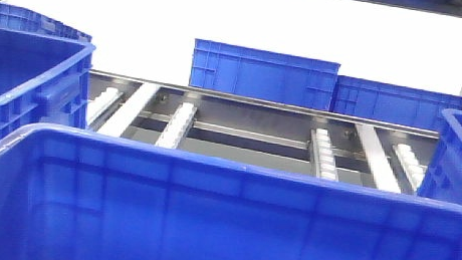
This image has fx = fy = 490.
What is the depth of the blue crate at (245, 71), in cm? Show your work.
True size ≈ 42.0 cm
Edges: (193, 62), (333, 87)
Size in pixels = √((333 − 193)² + (87 − 62)²) = 142 px
Depth = focal length × true size ÷ size in pixels = 490 × 42.0 ÷ 142 = 144.9 cm
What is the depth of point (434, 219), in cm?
44.2
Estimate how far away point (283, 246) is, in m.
0.48
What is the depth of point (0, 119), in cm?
51.8
